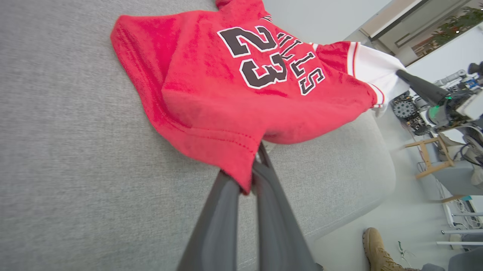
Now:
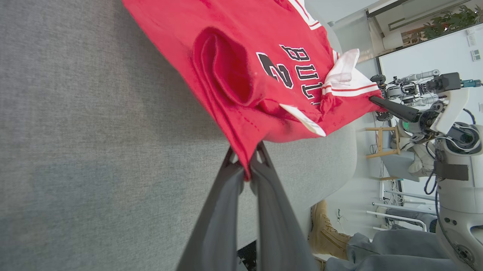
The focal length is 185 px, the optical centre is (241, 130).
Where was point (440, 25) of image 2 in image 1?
[449, 30]
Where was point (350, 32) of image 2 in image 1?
hidden
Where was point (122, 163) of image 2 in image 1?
[126, 143]
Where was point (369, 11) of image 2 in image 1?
[371, 36]
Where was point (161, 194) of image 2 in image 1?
[162, 175]
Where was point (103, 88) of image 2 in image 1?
[113, 85]
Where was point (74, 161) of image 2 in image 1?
[86, 138]
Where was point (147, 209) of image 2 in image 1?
[149, 189]
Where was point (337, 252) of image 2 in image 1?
out of view
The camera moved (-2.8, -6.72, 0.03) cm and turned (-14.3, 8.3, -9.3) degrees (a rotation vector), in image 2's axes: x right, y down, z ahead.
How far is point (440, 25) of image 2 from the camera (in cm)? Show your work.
Same point in image 1: (449, 30)
Lens distortion: too large to triangulate
Depth by eye ≈ 302.2 cm
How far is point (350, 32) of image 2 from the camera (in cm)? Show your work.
Same point in image 1: hidden, so can't triangulate
Depth by eye ≈ 243.9 cm
